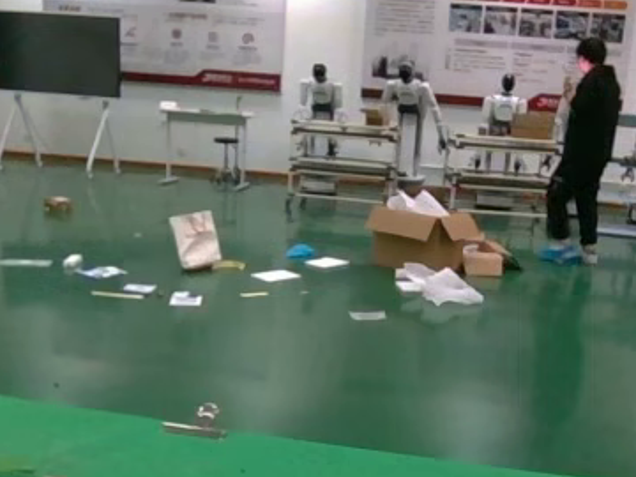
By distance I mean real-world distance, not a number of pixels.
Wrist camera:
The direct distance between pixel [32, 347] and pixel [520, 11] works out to 4.9 meters.
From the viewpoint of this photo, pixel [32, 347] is 2.9 meters away.
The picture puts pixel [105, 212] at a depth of 5.4 meters.
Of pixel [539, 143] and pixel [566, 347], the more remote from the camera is pixel [539, 143].
